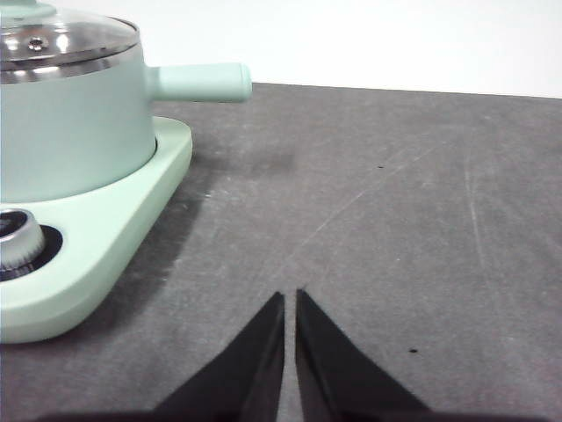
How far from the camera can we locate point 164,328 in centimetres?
25.4

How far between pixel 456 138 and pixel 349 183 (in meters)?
0.200

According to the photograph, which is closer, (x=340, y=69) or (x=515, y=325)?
(x=515, y=325)

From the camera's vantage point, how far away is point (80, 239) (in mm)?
239

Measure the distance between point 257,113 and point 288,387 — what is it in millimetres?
423

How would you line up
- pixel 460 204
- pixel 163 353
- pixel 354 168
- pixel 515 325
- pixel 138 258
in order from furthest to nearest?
pixel 354 168, pixel 460 204, pixel 138 258, pixel 515 325, pixel 163 353

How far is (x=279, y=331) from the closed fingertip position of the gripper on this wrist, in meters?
0.024

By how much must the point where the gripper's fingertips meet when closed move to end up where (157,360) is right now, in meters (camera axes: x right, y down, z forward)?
(-0.078, 0.060, 0.112)

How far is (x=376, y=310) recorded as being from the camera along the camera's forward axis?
0.893 feet

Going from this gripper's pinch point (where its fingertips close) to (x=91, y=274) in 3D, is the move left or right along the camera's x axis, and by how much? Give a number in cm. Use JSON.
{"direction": "left", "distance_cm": 11.0}

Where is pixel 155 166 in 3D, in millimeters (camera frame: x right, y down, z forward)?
(-105, -34, 316)

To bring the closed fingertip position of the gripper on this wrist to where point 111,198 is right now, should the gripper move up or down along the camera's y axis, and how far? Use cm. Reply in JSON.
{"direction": "up", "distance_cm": 3.8}

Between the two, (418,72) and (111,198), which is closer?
(111,198)

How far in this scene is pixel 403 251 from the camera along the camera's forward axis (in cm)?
32.5

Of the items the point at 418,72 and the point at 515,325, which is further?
the point at 418,72

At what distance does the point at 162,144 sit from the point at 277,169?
0.133 m

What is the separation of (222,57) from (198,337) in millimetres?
549

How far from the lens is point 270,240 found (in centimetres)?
33.1

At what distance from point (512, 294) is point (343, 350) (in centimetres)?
25.6

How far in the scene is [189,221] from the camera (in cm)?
34.9

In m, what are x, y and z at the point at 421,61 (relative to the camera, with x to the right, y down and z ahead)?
(0.220, -0.244, 0.653)

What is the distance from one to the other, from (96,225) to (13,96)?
0.290 feet

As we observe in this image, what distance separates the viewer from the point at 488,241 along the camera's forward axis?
34.1 cm

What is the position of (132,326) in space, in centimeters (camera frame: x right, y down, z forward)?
(-10.0, 7.5, 25.4)

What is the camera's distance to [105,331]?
250mm

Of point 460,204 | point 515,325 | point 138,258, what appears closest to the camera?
point 515,325

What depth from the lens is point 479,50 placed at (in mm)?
637
